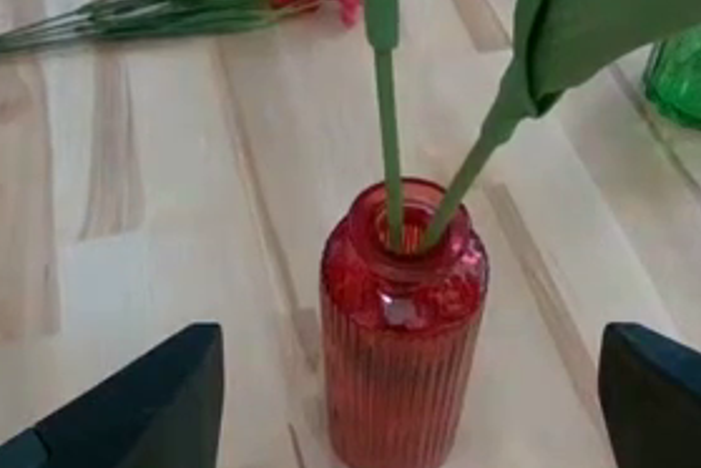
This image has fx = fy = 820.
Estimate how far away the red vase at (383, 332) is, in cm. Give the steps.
Real size ≈ 4.7 cm
Edges: (322, 332), (476, 332)
Apparent size = 476 − 322 = 154 px
Depth = focal length × real size / apparent size = 820 × 4.7 / 154 = 25.0 cm
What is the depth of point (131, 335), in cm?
35.5
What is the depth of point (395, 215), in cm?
22.9
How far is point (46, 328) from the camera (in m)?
0.358
